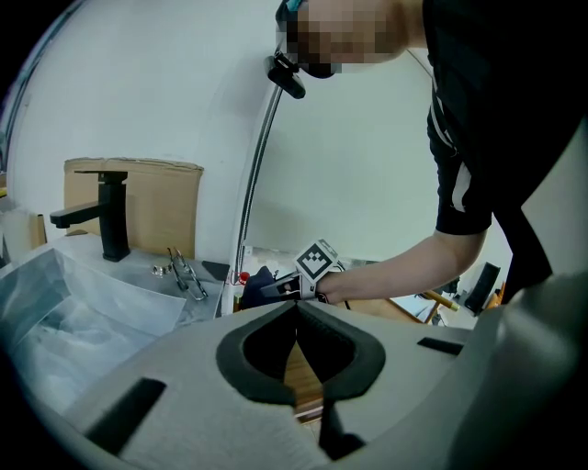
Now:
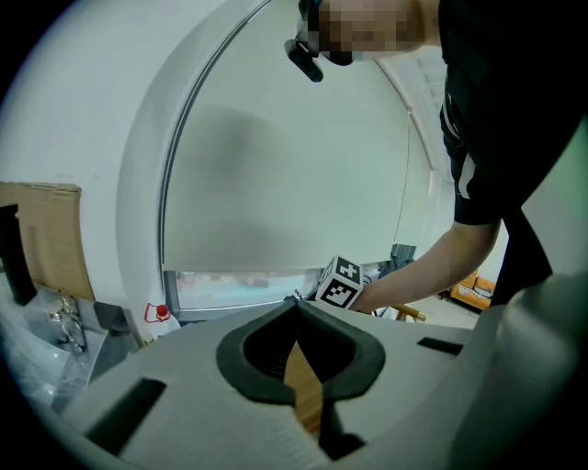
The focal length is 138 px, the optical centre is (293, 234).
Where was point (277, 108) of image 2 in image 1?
[338, 116]
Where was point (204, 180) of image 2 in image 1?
[284, 174]
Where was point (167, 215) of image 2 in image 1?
[253, 199]
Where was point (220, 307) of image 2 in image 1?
hidden
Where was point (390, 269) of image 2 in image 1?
hidden
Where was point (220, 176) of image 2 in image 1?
[296, 172]
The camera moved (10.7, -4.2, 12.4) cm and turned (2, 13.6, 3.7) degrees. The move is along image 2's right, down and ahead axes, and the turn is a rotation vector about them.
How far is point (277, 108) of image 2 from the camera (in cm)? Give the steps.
Match in image 1: (338, 116)
Lens distortion: too large to triangulate
Depth ≈ 42.5 cm
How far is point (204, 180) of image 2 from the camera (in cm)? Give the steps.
Match in image 1: (284, 174)
Lens distortion: too large to triangulate
Depth ≈ 37.3 cm
